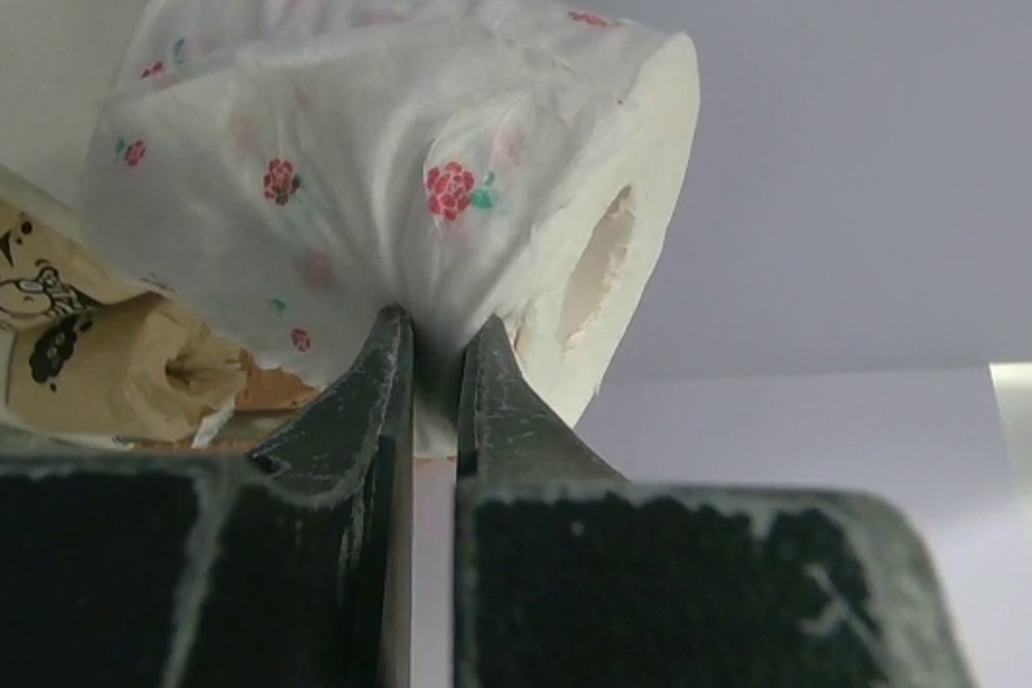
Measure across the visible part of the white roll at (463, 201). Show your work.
True size: about 13.1 cm
Endpoints: (105, 106), (660, 253)
Size in pixels = sqrt((660 - 105)^2 + (253 - 106)^2) = 574 px
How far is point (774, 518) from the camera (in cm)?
3.2
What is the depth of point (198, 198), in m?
0.151
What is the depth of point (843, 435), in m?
0.878
